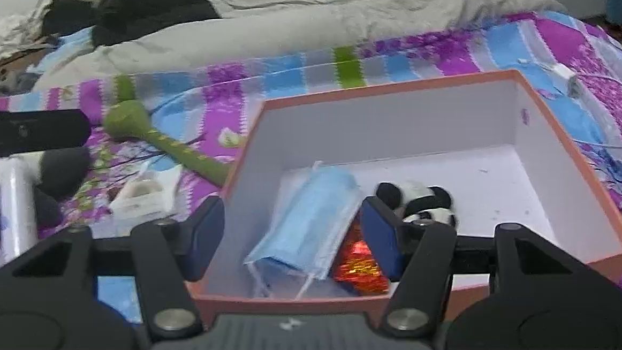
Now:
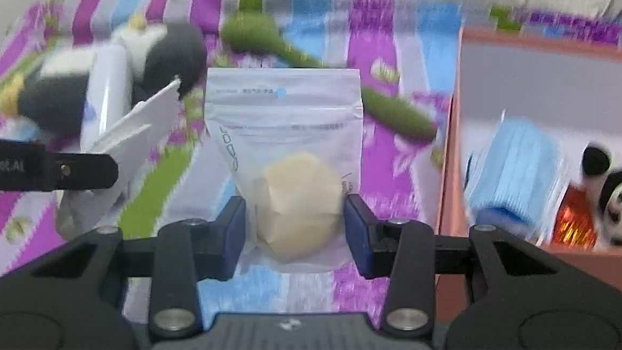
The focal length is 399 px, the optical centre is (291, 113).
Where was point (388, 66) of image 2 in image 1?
[233, 132]
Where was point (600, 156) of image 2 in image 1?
[392, 189]
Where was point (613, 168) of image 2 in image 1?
[410, 198]
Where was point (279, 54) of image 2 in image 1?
[147, 140]
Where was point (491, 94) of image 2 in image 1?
[309, 146]
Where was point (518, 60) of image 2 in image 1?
[322, 114]
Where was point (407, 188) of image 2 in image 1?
hidden
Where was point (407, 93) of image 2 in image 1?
hidden
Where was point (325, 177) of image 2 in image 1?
hidden
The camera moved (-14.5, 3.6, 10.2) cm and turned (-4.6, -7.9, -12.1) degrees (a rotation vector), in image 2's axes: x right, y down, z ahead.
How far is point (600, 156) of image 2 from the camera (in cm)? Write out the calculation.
Same point in image 1: (392, 189)
Lens distortion: too large to triangulate
Estimated depth ≈ 28.4 cm
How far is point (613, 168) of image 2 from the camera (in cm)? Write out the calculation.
Same point in image 1: (410, 198)
Lens distortion: too large to triangulate
Estimated depth ≈ 27.8 cm
